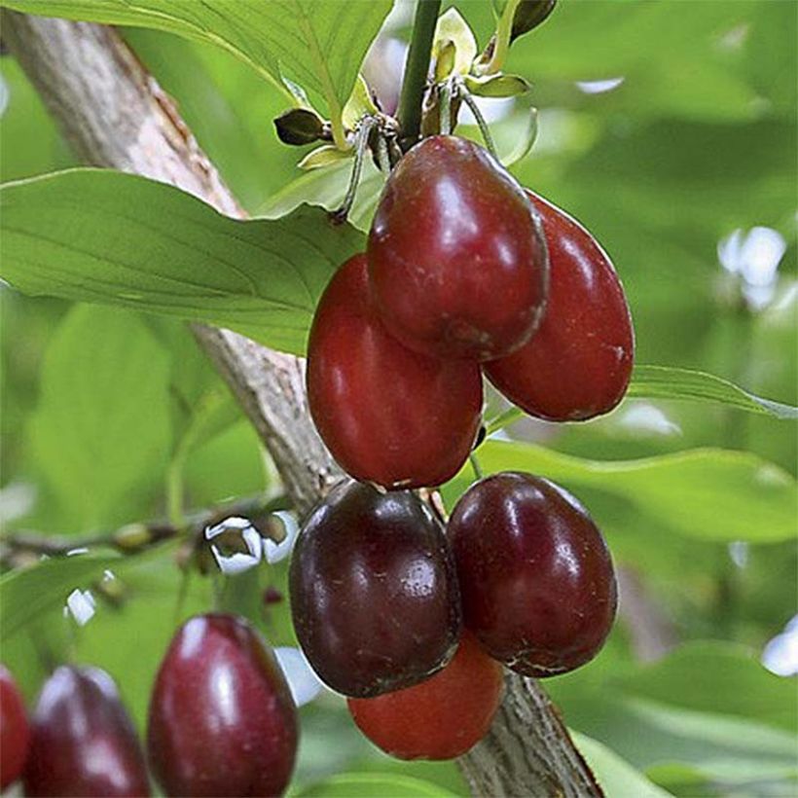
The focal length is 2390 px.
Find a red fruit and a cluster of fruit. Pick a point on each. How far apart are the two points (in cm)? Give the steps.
Red fruit: pixel (385, 393), depth ≈ 20.2 cm
Cluster of fruit: pixel (426, 423), depth ≈ 20.2 cm
Difference across the image ≈ 0.4 cm
Depth difference = 20.2 - 20.2 = 0.0 cm
Total distance = sqrt(difference across the image^2 + depth difference^2) = sqrt(0.4^2 + 0.0^2) = 0.4 cm
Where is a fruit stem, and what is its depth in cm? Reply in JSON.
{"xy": [355, 170], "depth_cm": 21.3}
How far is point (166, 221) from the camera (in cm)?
21.6
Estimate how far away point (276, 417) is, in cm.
26.8
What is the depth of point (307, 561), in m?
0.23
